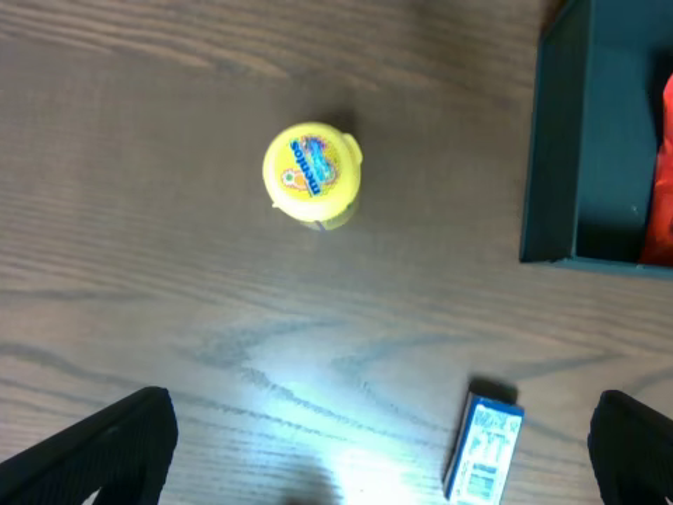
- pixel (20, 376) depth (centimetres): 35.8
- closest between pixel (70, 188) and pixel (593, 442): pixel (593, 442)
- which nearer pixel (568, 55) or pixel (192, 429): pixel (568, 55)
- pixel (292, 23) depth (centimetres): 36.0
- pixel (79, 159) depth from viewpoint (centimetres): 36.4
